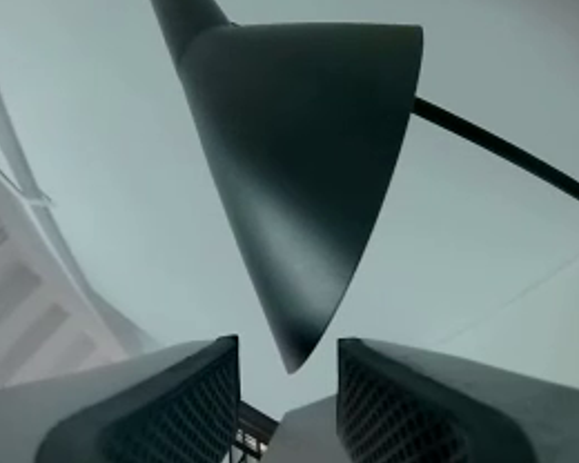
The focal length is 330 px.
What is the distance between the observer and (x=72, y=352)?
3.87 meters

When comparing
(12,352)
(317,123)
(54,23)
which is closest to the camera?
(317,123)

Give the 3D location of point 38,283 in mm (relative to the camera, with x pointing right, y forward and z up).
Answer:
(-2596, 3072, -635)

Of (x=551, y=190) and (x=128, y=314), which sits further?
(x=128, y=314)

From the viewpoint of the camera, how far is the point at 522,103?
24.4 cm

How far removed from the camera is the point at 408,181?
351 millimetres

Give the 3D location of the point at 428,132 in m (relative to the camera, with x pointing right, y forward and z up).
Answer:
(0.135, 0.300, 0.092)

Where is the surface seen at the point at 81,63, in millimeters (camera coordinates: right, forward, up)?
(-368, 481, 282)

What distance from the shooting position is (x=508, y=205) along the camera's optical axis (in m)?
0.31

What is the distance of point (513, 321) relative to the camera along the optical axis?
1.372 feet

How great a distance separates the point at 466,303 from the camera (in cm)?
44.0

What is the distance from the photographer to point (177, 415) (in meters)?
0.08

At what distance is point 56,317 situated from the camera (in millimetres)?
3452

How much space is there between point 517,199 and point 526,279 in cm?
12.3

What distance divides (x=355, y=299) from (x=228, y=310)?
0.44m

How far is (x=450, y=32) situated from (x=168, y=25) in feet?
0.73

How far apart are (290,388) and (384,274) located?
778 mm

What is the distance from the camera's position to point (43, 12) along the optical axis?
0.43 metres

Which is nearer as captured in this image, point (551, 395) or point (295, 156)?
point (551, 395)

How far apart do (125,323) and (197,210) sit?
2.25 m

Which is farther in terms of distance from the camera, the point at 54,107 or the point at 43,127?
the point at 43,127

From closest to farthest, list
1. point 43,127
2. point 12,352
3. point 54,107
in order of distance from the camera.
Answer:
1. point 54,107
2. point 43,127
3. point 12,352

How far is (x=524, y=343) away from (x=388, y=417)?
485mm
